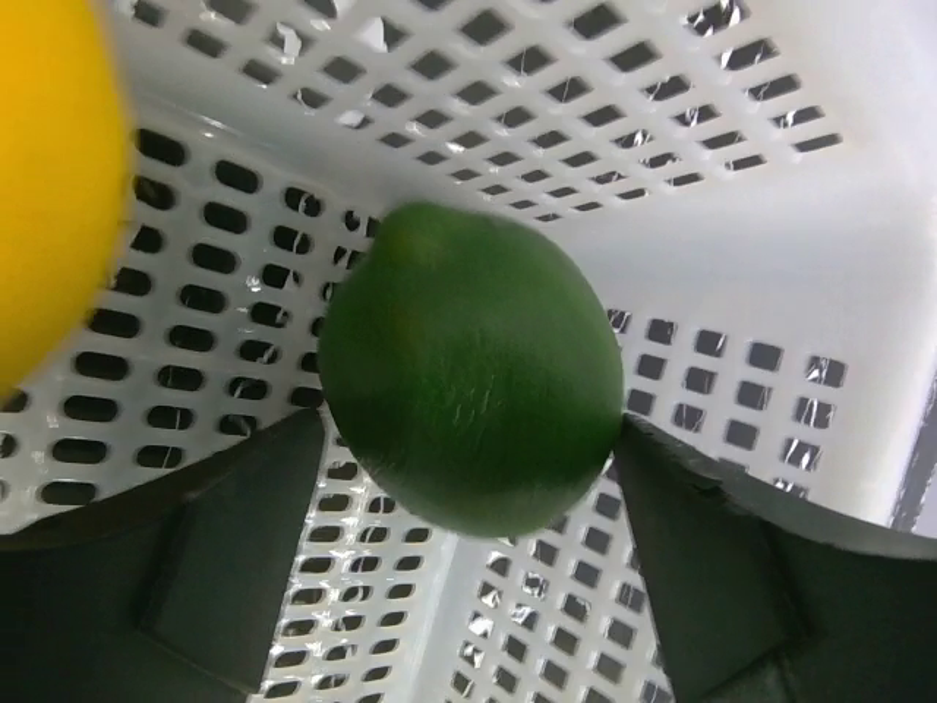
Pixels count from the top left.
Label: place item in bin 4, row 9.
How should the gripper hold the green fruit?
Gently but firmly, without squeezing hard.
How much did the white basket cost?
Can't tell from a photo.
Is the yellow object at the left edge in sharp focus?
No, it's blurry.
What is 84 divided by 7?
84 divided by 7 is 12.
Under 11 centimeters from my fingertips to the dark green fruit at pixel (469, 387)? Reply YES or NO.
YES.
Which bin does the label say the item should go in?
The label says bin 4.
